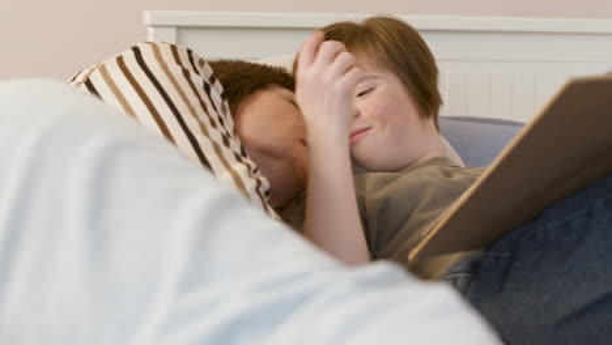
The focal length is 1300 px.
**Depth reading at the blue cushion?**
223 centimeters

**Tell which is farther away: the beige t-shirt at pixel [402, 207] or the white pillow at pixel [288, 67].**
the white pillow

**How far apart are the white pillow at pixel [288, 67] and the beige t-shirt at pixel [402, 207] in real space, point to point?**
57 centimeters

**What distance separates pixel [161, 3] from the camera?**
284 centimeters

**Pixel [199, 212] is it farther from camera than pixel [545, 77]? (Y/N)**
N

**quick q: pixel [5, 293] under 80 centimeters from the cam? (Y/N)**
N

